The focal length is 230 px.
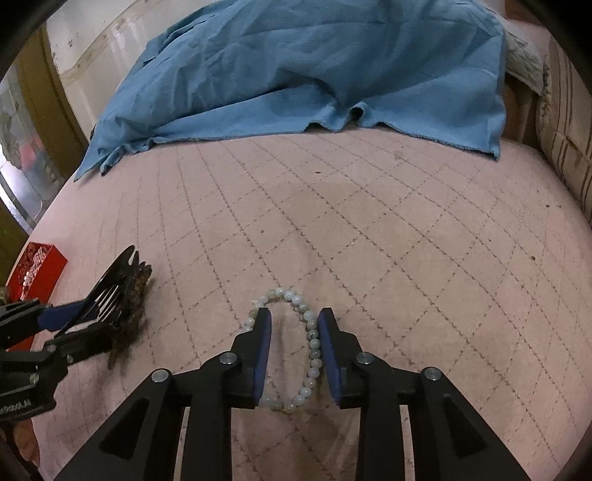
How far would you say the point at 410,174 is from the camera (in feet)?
0.602

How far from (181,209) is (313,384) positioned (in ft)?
0.646

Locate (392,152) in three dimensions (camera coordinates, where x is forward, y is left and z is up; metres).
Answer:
(0.210, -0.108, 0.110)

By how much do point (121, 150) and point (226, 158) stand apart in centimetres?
38.3

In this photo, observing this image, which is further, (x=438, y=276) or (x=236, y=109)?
(x=236, y=109)

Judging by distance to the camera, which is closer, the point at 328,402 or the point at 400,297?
the point at 328,402

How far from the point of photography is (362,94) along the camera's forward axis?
10.60 inches

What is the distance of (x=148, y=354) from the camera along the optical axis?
121 mm

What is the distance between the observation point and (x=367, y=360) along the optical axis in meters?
0.077

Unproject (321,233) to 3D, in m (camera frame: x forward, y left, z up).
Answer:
(0.159, -0.021, 0.016)

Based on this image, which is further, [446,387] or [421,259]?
[421,259]

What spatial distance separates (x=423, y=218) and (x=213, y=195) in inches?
7.50

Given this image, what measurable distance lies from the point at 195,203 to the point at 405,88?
1.096ft

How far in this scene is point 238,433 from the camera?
0.089 m

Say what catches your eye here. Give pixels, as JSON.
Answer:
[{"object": "pale green bead bracelet", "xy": [313, 340]}]

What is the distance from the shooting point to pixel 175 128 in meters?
0.356

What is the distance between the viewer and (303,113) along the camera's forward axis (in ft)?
0.950

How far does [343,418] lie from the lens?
0.288 feet
